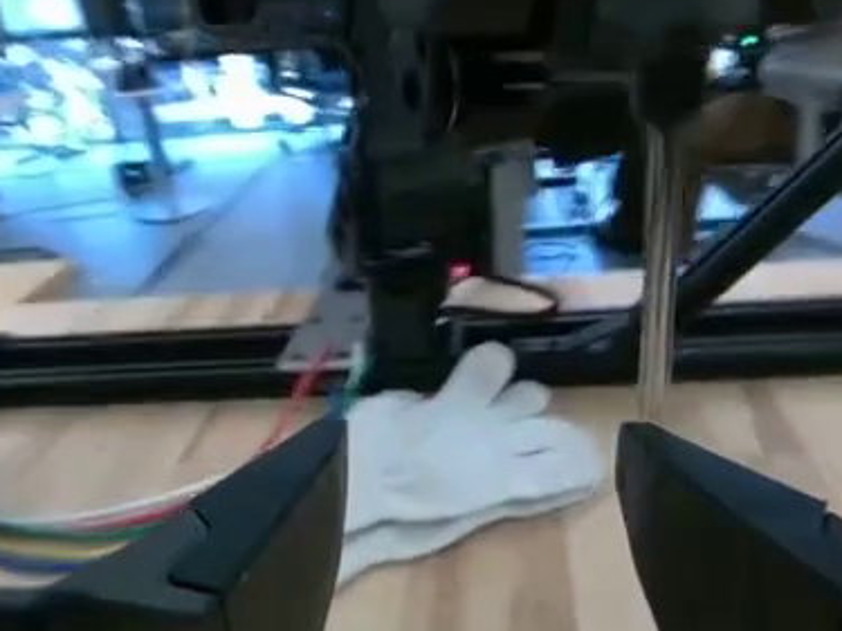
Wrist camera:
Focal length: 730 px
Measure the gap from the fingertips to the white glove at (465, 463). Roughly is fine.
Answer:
27 cm
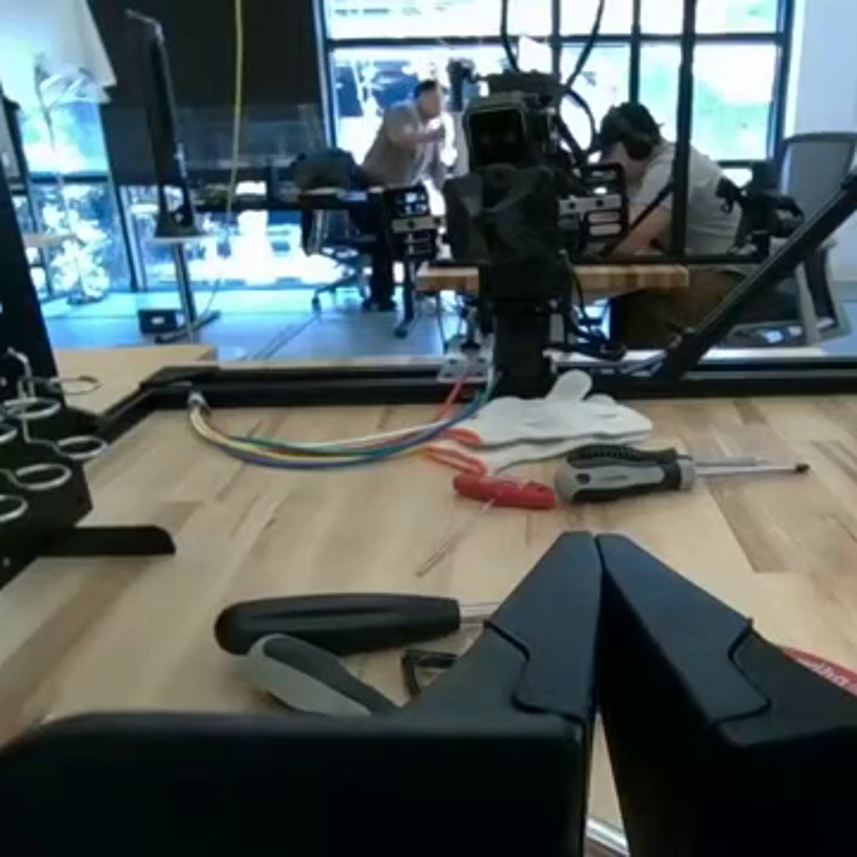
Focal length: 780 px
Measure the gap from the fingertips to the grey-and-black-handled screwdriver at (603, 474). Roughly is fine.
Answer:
44 cm
